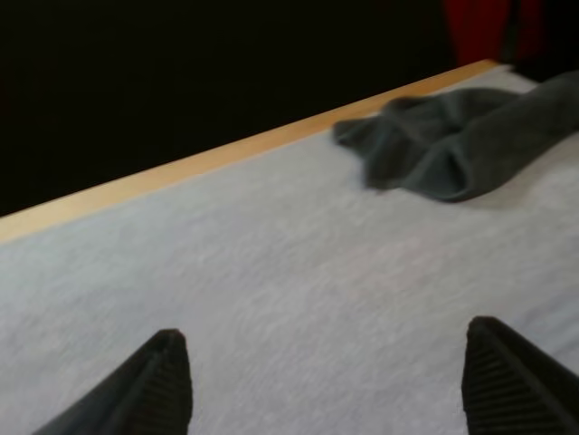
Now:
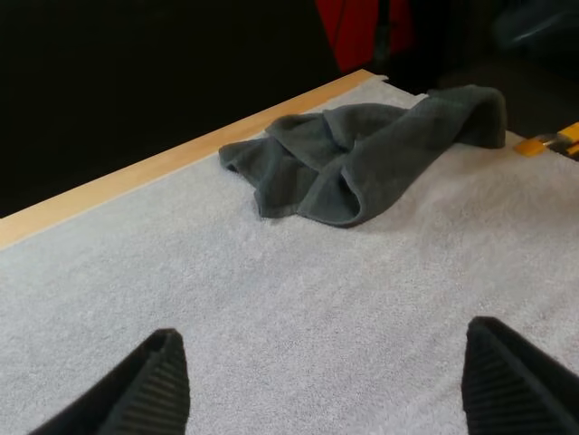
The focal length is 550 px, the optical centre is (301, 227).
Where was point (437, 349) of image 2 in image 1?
[536, 323]
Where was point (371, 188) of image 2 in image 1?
[480, 164]
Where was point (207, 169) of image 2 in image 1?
[319, 143]
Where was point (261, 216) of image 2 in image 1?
[366, 186]
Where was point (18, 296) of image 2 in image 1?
[142, 239]
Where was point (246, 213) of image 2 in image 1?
[352, 183]
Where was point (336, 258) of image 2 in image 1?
[438, 230]
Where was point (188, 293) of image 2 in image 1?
[289, 249]
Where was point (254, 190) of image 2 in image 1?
[361, 163]
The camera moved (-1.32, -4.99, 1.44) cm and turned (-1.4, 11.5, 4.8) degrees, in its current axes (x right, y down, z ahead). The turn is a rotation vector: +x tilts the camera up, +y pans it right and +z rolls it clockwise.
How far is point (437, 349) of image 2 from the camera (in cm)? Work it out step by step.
Same point in image 1: (536, 323)
Lens distortion: small
With the camera's turn undone = (536, 323) rotated by (1.4, -11.5, -4.8) degrees = (420, 289)
Disparity in y = 289 − 349 = -60 px
Pixels from centre = 289 − 227 = 62 px
Depth = (focal length × move down − pixels from centre × move ahead) ÷ disparity = (550 × (-4.99) − 62 × 1.44) ÷ (-60) = (-2744.5 − 89.28) ÷ (-60) = -2833.78 ÷ (-60) = 47.2 cm
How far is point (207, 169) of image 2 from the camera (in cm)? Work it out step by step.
Same point in image 1: (319, 143)
Lens distortion: small
With the camera's turn undone = (319, 143) rotated by (1.4, -11.5, -4.8) degrees = (200, 131)
Disparity in y = 131 − 169 = -38 px
Pixels from centre = 131 − 227 = -96 px
Depth = (focal length × move down − pixels from centre × move ahead) ÷ disparity = (550 × (-4.99) − (-96) × 1.44) ÷ (-38) = (-2744.5 − (-138.24)) ÷ (-38) = -2606.26 ÷ (-38) = 68.6 cm
